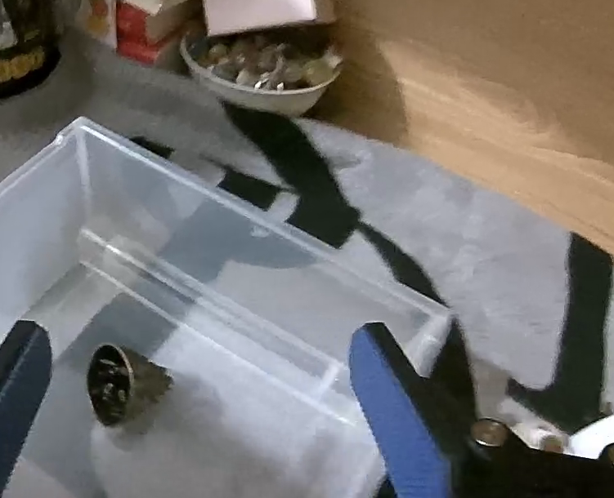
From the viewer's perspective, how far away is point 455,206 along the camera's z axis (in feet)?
1.06

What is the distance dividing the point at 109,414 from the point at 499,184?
33.0 cm

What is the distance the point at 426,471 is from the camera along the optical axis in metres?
0.08

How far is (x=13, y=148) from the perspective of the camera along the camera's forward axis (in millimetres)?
261

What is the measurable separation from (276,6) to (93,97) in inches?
5.24

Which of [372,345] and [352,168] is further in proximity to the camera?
[352,168]

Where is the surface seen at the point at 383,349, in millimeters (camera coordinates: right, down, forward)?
(17, 22, 109)

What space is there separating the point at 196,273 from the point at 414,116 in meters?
0.24

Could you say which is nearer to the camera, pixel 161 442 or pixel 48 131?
pixel 161 442

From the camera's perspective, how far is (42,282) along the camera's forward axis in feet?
0.68

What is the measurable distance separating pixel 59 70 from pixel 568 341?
35.7 centimetres

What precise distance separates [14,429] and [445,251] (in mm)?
258

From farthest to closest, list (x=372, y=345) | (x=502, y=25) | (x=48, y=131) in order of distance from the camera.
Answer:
(x=502, y=25) → (x=48, y=131) → (x=372, y=345)

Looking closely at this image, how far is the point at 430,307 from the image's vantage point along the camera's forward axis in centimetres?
17.1

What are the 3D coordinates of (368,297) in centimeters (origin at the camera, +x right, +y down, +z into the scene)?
(2.2, 1.7, 17.5)

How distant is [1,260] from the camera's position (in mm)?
173

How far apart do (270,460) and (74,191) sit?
0.14 metres

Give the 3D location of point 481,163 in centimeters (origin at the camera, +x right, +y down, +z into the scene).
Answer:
(14.0, -6.4, 38.1)

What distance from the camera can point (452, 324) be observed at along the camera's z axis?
0.27 metres

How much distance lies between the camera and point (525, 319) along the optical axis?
0.28m

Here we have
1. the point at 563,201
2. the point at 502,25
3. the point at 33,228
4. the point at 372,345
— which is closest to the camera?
the point at 372,345

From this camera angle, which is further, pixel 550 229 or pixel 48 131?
pixel 550 229

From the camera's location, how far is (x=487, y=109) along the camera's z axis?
352 mm
